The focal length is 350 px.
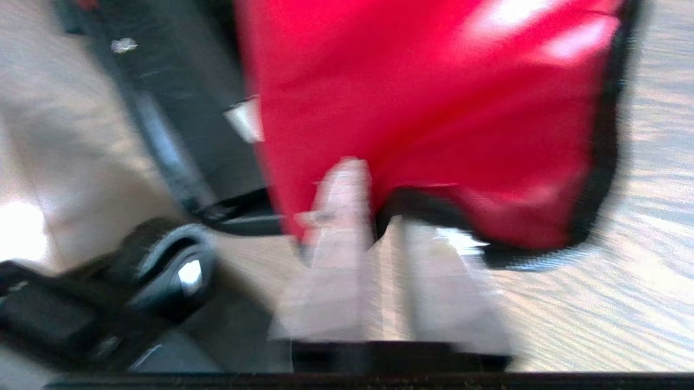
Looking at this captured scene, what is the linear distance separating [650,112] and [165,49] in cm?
37.4

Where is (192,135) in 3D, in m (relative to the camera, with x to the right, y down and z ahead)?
(-0.117, -0.046, 0.261)

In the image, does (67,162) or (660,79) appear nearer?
(660,79)

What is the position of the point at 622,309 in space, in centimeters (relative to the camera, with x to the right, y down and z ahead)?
(28.4, 11.7, 35.9)

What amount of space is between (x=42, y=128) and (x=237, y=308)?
421mm

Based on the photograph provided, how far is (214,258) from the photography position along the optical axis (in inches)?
21.12

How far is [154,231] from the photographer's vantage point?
46.2 cm

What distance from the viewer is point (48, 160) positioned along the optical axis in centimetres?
57.7

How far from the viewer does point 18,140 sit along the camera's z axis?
22.89 inches

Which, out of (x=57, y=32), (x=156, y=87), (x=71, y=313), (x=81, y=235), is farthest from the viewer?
(x=81, y=235)

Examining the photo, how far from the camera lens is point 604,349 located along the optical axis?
1.269 feet

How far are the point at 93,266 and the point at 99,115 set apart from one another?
21.4 centimetres

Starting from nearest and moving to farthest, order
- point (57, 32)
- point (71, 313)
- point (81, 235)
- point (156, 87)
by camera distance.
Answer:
point (156, 87) → point (71, 313) → point (57, 32) → point (81, 235)

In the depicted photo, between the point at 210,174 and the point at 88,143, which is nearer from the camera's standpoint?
the point at 210,174

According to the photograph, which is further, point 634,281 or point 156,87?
point 634,281

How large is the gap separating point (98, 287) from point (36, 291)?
53mm

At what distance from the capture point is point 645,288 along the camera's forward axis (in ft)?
1.121

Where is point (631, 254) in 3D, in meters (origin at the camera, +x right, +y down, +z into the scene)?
(0.272, 0.055, 0.333)

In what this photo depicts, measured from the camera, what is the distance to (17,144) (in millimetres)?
587

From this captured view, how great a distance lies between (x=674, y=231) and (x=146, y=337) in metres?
0.500

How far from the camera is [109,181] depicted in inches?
21.61

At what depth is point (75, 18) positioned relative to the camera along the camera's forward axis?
25.1cm

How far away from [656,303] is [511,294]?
0.132 metres
